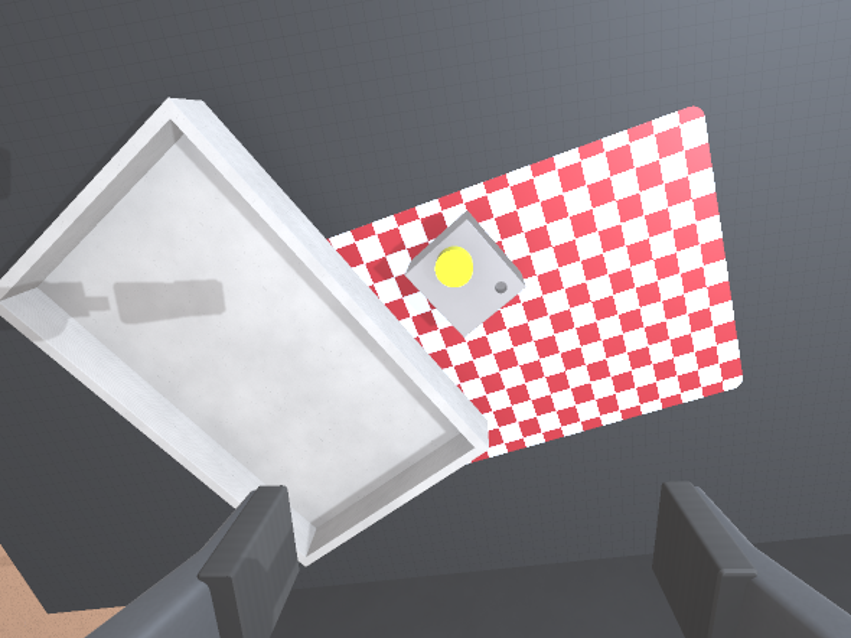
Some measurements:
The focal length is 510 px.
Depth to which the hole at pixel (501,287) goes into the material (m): 0.01
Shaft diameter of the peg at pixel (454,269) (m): 0.03
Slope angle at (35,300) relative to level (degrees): 90
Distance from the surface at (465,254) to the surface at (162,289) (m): 0.27
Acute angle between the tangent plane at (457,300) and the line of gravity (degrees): 90
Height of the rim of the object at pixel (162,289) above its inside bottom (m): 0.04
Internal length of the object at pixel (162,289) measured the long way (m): 0.34
